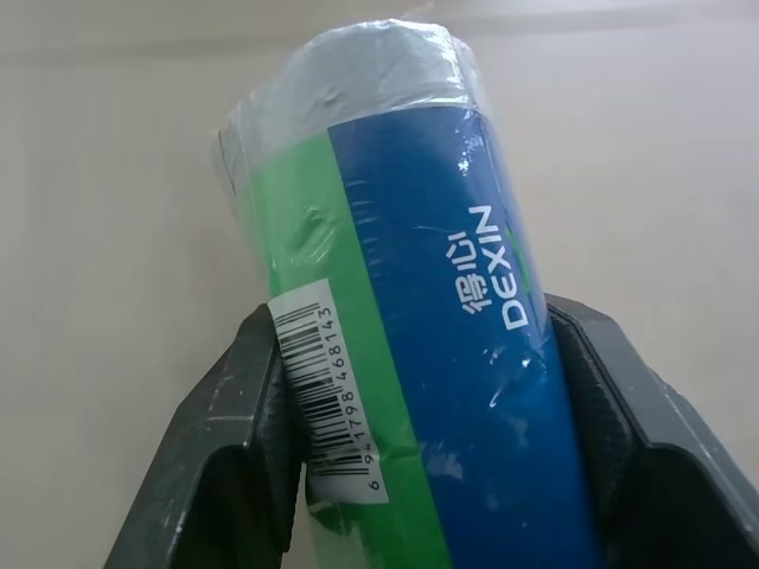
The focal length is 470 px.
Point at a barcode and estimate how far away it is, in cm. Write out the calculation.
Position in the image: (326, 396)
Endpoints: (303, 285), (351, 504)
Span in the image = sqrt((351 - 303)**2 + (504 - 285)**2) = 224 px
Real span ~ 3.3 cm
Distance = focal length * real span / span in the image = 470 * 3.3 / 224 = 6.9 cm
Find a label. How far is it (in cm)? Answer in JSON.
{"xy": [476, 391], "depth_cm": 6.4}
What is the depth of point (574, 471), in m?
0.065
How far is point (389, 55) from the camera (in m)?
0.074
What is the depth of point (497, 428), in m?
0.063
